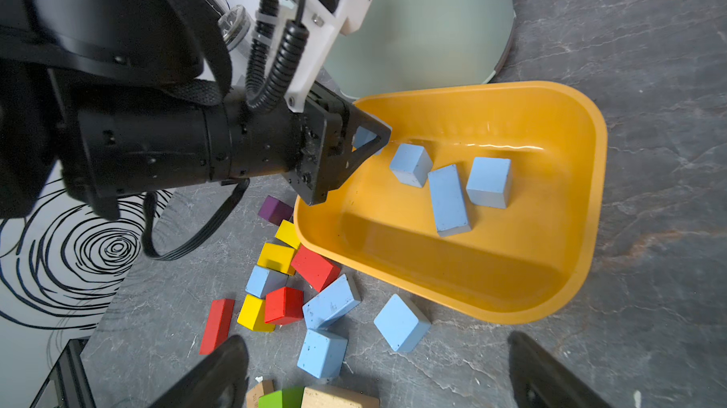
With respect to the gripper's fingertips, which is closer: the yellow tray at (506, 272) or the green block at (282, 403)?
the yellow tray
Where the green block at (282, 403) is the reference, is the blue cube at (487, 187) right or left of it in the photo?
right
